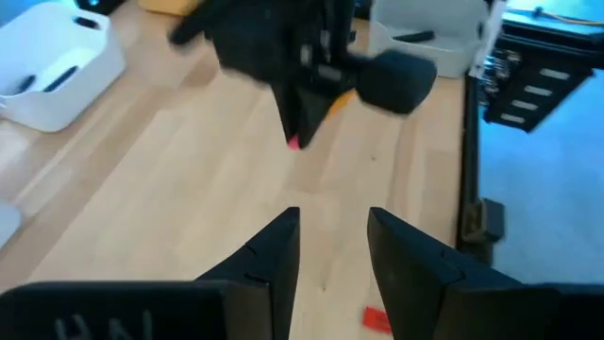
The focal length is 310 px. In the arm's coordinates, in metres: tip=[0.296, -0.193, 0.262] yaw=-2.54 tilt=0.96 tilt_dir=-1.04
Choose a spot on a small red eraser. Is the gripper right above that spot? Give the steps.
Small red eraser: at (376, 322)
Going straight down, the gripper lands at: (291, 333)
Offset right in the picture ≈ 0.091 m
Offset up in the picture ≈ 0.009 m
Picture right, in the arm's axes = (cos(yaw), sin(yaw)) = (cos(-2.54), sin(-2.54)) = (-0.824, -0.566)
Picture up, in the arm's axes = (-sin(yaw), cos(yaw)) = (0.566, -0.824)
Move = offset right × picture right + offset up × picture up = 0.091 × (-0.824, -0.566) + 0.009 × (0.566, -0.824) = (-0.070, -0.059) m
Goal = tip + move = (0.296, -0.193) + (-0.070, -0.059) = (0.226, -0.252) m
Distance to move = √((-0.070)² + (-0.059)²) = 0.092 m
Lined up (within 0.02 m)? 0.092 ≥ 0.02, so no
